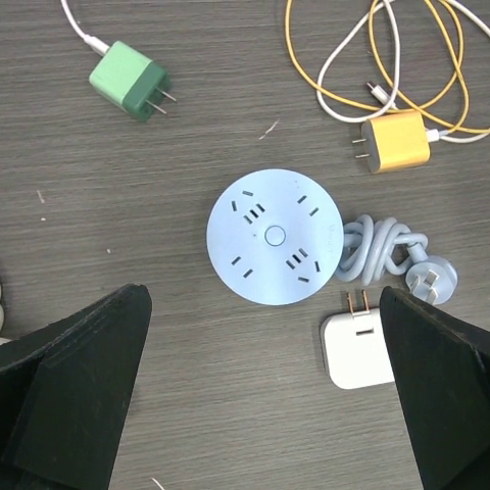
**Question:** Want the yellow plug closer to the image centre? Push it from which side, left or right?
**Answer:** right

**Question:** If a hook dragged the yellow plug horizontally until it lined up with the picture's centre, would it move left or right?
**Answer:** left

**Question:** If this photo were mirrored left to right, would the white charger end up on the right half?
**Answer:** no

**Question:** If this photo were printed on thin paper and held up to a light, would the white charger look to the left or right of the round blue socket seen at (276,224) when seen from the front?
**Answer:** right

